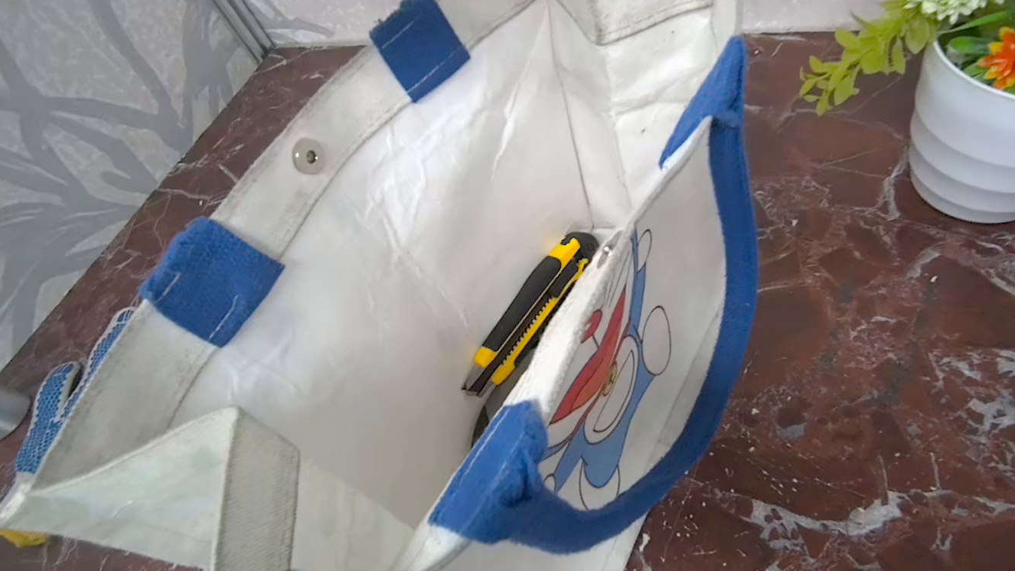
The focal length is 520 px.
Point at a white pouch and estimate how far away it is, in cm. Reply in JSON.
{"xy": [255, 439], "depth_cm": 15.6}
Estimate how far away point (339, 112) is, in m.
0.239
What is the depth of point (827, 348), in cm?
36.2
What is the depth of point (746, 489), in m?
0.327
